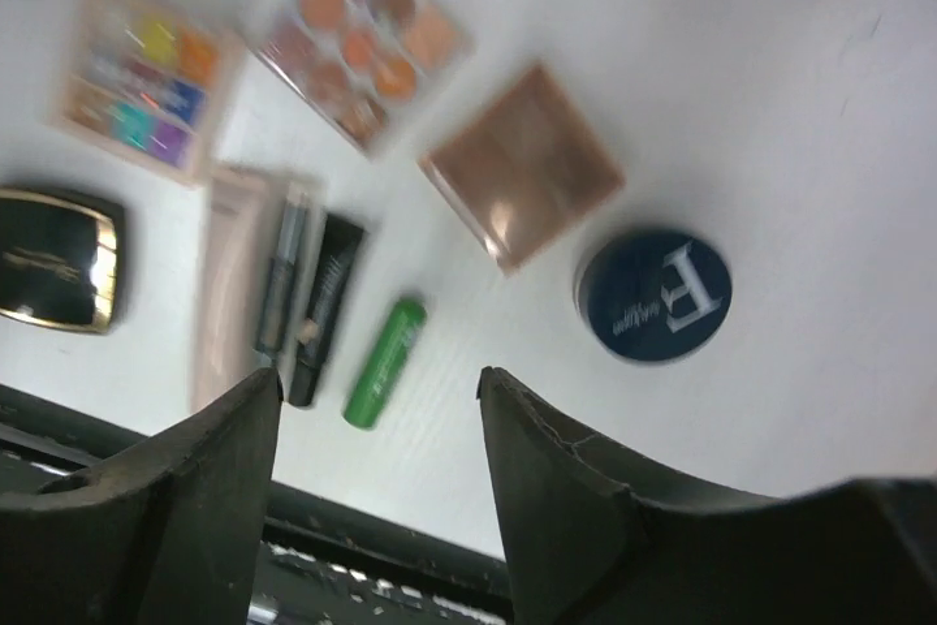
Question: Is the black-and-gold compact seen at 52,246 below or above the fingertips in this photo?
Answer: The black-and-gold compact seen at 52,246 appears above the fingertips in the photo.

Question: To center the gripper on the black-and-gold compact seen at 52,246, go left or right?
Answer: From what I can see, left.

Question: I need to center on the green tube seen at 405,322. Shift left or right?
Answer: Confirmed: right.

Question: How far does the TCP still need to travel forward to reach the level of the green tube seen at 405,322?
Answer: Still 8.4 centimetres.

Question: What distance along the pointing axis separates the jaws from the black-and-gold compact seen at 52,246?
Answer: 10.7 centimetres more.

